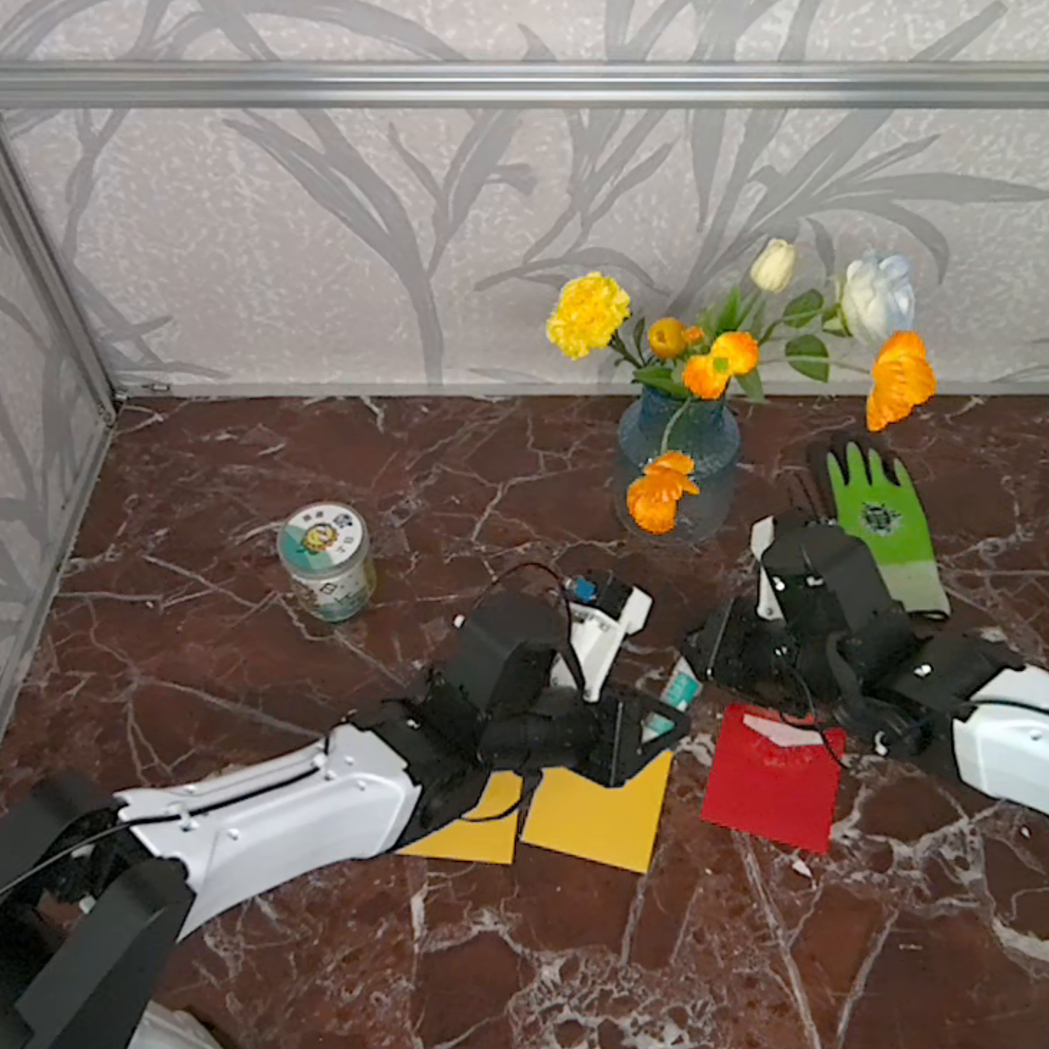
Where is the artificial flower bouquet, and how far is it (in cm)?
(871, 324), 83.2 cm
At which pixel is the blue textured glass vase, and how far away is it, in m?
(704, 430), 1.014 m
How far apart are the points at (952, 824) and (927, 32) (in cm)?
70.0
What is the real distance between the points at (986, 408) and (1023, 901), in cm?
57.3
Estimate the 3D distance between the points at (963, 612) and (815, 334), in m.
0.345
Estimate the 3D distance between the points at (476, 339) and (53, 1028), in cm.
89.2
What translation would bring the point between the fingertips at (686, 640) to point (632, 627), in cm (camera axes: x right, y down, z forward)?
-4.8, -2.1, -7.6
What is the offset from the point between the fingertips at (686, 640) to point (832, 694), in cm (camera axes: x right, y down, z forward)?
7.3, 0.9, -17.7
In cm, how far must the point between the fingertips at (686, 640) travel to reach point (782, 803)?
19.2
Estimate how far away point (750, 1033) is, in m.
0.800
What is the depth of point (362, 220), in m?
1.094
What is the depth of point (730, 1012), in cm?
81.1
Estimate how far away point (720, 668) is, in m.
0.746
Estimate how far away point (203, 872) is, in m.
0.477
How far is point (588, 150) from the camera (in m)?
1.042
